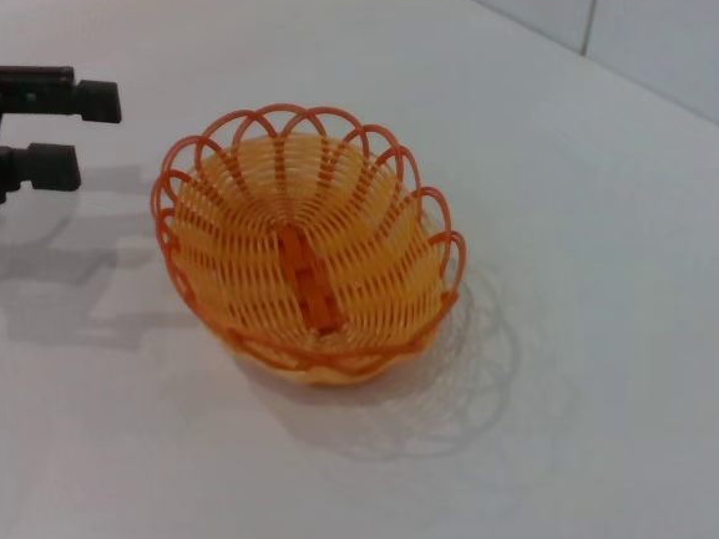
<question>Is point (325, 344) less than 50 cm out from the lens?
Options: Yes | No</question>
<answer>Yes</answer>
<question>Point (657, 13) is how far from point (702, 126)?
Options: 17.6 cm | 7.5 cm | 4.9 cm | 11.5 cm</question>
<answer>7.5 cm</answer>
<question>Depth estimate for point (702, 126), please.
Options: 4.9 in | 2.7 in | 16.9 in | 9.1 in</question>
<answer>16.9 in</answer>
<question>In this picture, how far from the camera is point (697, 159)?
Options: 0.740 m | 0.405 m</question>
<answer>0.405 m</answer>
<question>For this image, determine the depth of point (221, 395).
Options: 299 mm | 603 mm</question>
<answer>299 mm</answer>
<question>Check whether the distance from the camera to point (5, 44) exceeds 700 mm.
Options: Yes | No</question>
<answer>No</answer>
